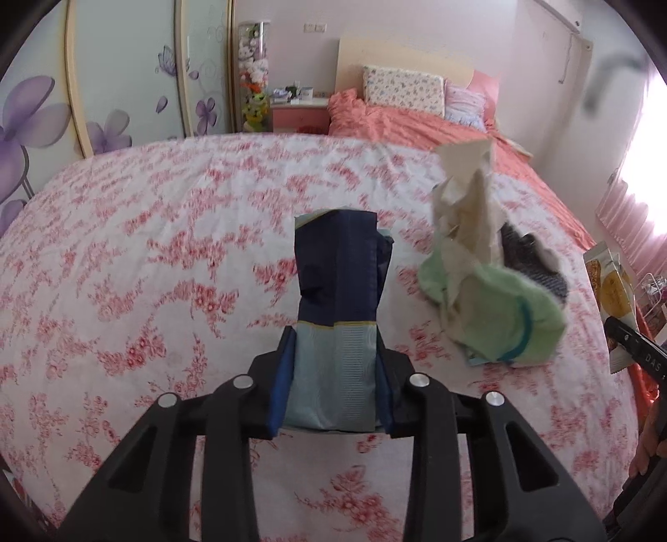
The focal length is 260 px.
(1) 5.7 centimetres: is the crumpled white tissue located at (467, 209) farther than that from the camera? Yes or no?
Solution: Yes.
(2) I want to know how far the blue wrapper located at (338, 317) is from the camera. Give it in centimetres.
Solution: It's 10.3 centimetres away.
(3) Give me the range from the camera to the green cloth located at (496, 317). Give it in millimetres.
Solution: Somewhere near 131 millimetres.
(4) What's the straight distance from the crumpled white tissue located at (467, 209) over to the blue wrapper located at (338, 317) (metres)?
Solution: The distance is about 0.098 metres.
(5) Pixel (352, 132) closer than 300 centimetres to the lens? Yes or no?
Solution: Yes.
